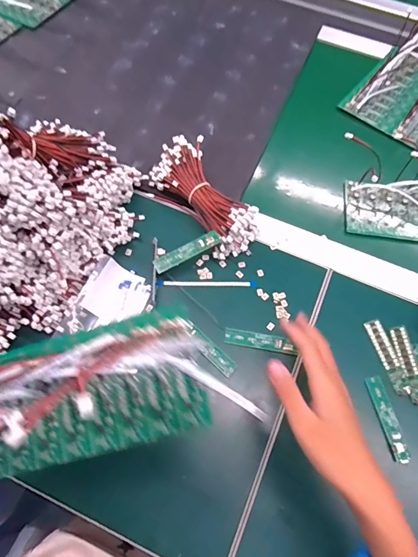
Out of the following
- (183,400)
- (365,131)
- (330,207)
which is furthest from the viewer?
(365,131)

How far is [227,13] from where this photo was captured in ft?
2.209

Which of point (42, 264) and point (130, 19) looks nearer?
point (42, 264)

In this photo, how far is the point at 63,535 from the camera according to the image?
478 millimetres

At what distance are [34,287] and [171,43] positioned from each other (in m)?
0.477

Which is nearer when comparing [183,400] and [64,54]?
[183,400]

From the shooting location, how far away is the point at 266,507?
0.368 m

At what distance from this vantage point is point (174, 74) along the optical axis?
24.02 inches

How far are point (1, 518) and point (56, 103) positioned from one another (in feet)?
2.143

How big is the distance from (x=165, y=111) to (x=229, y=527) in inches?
21.19

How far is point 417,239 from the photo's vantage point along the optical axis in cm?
50.2

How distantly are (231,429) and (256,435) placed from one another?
0.085 feet

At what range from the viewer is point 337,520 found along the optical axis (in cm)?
35.5

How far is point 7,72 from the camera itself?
0.601 meters

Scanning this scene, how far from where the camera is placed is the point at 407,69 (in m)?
0.630

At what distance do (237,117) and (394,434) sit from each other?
46.4cm

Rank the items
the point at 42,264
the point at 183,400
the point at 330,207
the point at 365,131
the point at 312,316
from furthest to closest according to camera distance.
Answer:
1. the point at 365,131
2. the point at 330,207
3. the point at 312,316
4. the point at 42,264
5. the point at 183,400

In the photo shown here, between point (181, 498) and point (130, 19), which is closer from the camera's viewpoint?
point (181, 498)

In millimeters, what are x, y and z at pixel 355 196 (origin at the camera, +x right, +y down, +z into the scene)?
(199, -111, 522)

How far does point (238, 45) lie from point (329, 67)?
15.5 centimetres

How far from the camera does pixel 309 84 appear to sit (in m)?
0.620

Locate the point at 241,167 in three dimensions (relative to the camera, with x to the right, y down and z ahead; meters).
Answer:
(0.045, -0.155, 0.537)

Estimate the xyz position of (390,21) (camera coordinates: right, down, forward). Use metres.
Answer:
(0.306, -0.433, 0.650)
